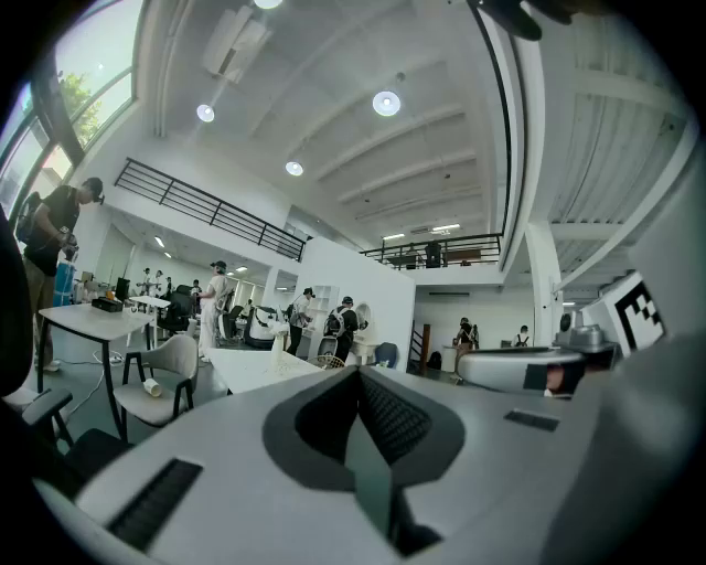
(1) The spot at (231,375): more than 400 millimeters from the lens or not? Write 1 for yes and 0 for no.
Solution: 1
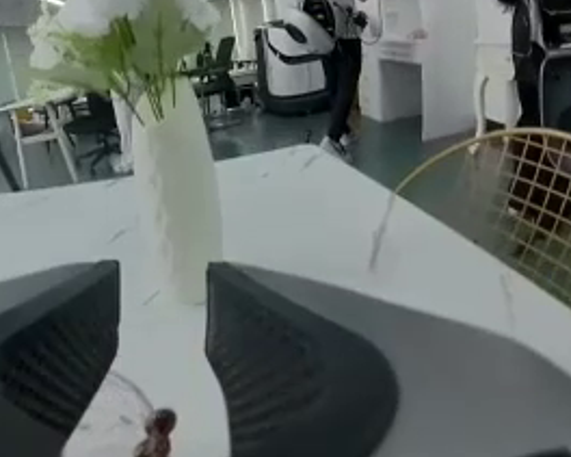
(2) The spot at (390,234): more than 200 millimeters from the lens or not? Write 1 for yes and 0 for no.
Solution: 1
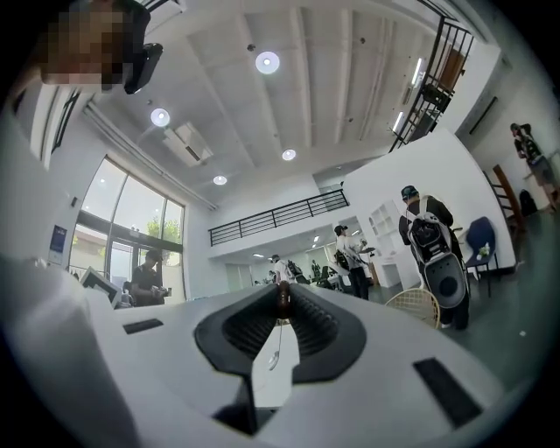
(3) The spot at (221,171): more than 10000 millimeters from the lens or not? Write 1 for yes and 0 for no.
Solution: 0
